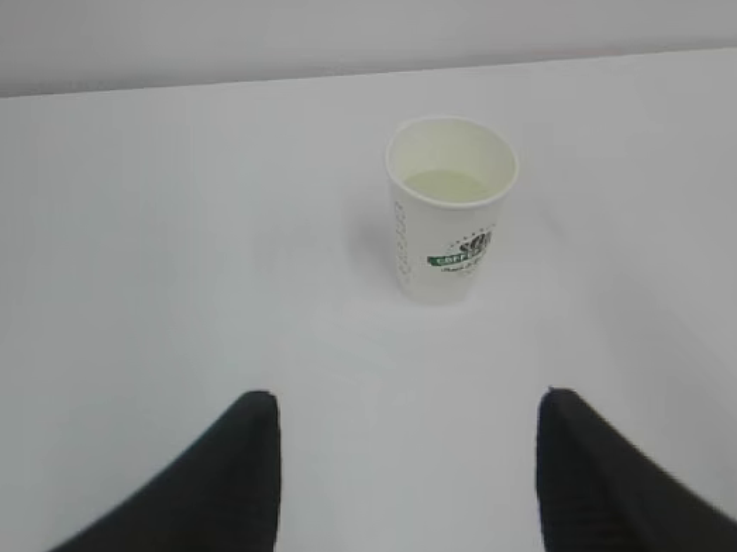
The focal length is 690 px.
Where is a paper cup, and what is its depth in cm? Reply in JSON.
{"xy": [444, 218], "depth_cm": 41.3}
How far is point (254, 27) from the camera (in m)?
0.654
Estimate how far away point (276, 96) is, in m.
0.655
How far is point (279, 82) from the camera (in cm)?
67.0
